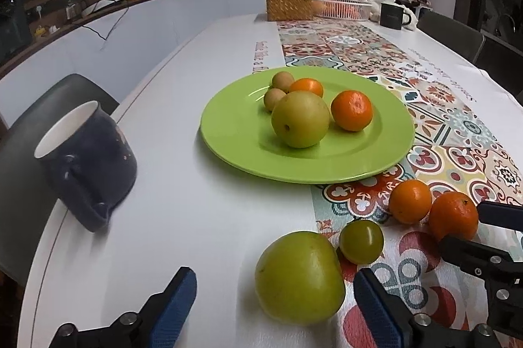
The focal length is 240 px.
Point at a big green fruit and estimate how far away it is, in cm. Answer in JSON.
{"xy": [300, 119], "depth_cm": 18.1}
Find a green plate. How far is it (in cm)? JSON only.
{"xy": [236, 128], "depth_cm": 22.7}
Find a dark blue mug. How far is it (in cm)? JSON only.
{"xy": [85, 156], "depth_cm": 14.5}
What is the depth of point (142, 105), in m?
0.320
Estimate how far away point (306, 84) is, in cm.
23.5
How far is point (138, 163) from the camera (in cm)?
23.0
